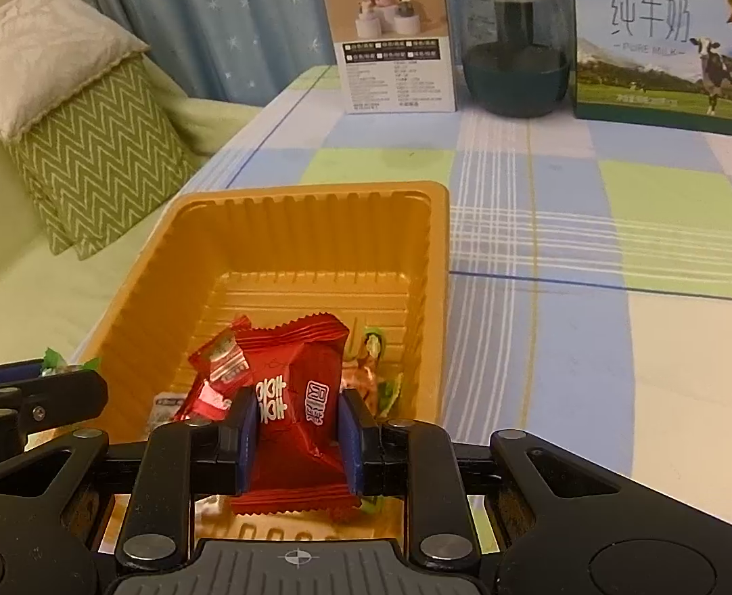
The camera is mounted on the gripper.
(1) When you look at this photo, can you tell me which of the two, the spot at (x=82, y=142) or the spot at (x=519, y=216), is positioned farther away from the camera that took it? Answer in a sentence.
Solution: The spot at (x=82, y=142) is further away.
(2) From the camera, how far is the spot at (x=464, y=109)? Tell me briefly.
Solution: Around 56.1cm.
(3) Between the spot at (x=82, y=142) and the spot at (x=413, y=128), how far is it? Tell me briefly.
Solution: ~82.5cm
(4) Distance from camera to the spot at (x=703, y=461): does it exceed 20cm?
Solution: Yes
